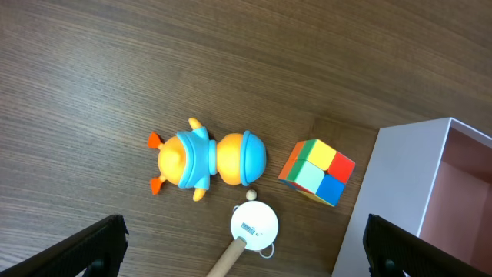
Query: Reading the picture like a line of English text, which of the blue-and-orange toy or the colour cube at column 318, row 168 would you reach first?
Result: The blue-and-orange toy
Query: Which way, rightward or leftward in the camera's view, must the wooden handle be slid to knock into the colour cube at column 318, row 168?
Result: Rightward
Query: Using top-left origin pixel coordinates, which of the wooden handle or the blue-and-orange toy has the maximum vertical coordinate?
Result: The wooden handle
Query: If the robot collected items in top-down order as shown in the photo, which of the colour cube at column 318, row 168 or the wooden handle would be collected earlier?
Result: The colour cube
